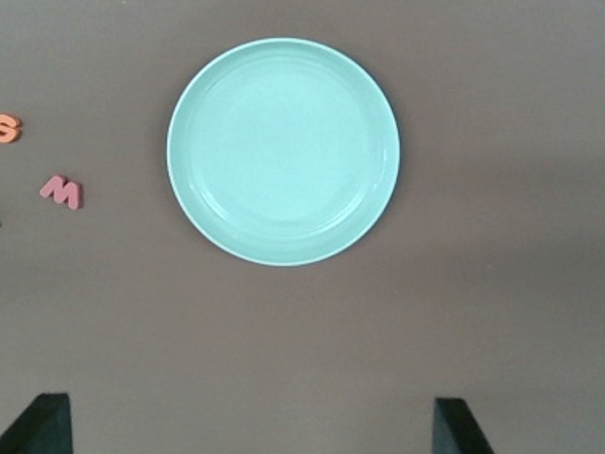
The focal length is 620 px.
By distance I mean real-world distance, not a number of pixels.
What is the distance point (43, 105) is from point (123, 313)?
0.208 meters

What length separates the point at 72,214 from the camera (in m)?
0.569

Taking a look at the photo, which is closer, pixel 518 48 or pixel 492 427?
pixel 518 48

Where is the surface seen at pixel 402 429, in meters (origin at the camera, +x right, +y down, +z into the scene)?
(0.101, 0.205, 0.639)

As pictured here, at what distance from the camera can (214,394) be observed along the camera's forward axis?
24.73 inches

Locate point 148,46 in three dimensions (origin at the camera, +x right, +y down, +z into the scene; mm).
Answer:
(-133, -155, 521)

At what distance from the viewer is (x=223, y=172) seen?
550mm

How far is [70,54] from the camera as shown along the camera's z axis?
1.717 feet

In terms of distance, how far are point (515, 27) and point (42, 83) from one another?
413mm

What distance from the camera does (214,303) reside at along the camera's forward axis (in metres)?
0.597

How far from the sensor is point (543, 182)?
0.557m

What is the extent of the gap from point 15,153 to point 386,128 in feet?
1.093

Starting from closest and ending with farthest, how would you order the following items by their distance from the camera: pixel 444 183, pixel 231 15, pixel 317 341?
pixel 231 15, pixel 444 183, pixel 317 341

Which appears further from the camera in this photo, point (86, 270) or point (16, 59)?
point (86, 270)

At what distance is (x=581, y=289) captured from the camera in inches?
23.22

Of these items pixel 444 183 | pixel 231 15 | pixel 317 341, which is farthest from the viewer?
pixel 317 341

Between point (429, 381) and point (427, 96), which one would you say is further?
point (429, 381)

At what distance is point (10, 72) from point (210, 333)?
0.302 meters

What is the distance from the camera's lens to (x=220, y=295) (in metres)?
0.594

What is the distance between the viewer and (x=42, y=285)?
1.943 feet

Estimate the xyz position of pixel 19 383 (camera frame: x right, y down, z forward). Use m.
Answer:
(-0.284, 0.157, 0.626)

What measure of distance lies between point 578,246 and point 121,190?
16.77 inches

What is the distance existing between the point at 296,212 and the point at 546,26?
27.0cm
